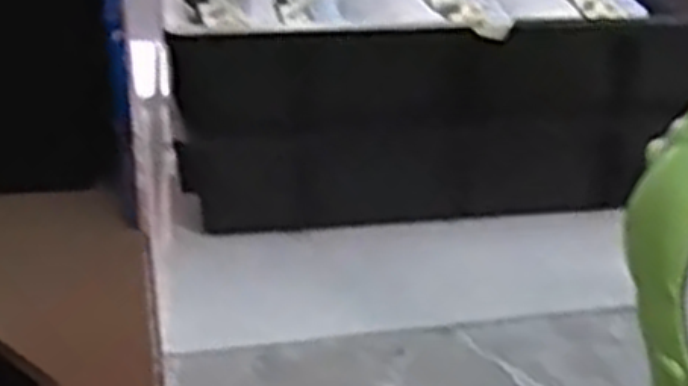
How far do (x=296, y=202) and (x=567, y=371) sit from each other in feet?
1.009

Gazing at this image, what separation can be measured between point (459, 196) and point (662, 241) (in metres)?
0.375

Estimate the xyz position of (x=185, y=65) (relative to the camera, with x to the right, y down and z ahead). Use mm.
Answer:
(-118, -95, 881)

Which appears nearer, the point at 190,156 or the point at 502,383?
the point at 502,383

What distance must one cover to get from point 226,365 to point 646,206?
32.4cm

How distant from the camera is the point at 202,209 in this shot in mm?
987

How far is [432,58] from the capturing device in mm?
859

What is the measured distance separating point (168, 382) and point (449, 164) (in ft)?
0.968

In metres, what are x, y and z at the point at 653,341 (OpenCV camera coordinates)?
(0.168, 0.081, 0.610)

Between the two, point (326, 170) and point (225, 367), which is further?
point (326, 170)

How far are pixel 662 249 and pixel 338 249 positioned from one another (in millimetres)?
400

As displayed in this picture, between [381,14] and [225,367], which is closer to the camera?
[225,367]

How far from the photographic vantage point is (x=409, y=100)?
2.912 ft

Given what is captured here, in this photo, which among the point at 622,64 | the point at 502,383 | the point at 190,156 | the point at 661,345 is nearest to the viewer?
the point at 661,345

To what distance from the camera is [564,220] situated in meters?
0.937

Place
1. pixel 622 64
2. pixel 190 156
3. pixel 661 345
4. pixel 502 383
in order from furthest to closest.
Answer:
pixel 190 156 → pixel 622 64 → pixel 502 383 → pixel 661 345

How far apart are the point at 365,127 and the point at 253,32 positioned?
117 millimetres

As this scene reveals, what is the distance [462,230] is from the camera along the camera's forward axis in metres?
0.951

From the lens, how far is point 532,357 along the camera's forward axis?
0.764 metres

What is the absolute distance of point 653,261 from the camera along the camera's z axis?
1.925 ft

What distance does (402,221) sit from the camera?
0.970 metres

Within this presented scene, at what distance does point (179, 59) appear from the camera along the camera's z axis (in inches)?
34.44

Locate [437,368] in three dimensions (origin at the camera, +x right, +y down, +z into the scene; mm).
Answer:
(62, 117, 761)
